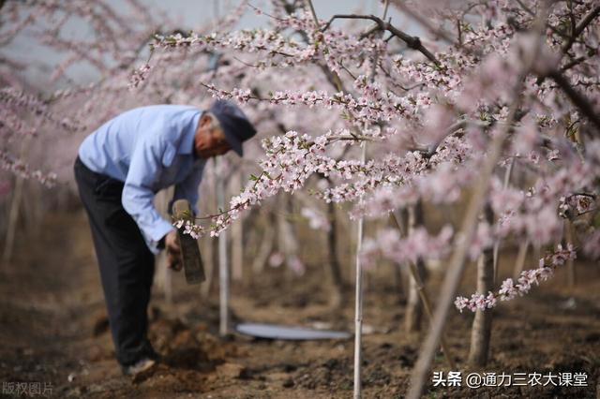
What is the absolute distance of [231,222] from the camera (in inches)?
205

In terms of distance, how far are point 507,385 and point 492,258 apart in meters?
0.86

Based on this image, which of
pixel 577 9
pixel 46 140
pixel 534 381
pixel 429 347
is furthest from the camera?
pixel 46 140

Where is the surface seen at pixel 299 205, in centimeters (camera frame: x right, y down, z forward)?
(-1, 10, 1895)

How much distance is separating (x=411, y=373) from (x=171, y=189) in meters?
8.82

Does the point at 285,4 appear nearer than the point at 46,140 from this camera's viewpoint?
Yes

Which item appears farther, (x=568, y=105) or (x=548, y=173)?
(x=568, y=105)

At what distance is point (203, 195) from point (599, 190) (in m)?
17.9

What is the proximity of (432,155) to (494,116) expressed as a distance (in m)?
0.35

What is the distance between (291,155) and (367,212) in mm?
461

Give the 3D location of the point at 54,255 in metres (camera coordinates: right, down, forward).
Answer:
(-6.68, 1.52, 30.48)

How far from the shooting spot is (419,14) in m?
7.27

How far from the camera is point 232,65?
1048cm

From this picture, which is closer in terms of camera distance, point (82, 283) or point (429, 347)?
point (429, 347)

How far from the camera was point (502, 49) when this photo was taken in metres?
5.73

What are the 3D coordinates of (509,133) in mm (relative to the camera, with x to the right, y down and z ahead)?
(819, -258, 4375)

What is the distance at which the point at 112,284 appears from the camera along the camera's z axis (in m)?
7.49

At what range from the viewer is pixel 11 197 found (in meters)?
35.7

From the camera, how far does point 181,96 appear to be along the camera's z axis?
39.9ft

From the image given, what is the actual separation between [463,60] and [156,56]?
4.88m

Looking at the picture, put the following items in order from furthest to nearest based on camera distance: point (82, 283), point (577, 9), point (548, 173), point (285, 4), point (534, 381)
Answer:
1. point (82, 283)
2. point (285, 4)
3. point (534, 381)
4. point (577, 9)
5. point (548, 173)

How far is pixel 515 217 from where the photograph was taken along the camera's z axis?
168 inches

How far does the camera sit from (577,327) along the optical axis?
1057 cm
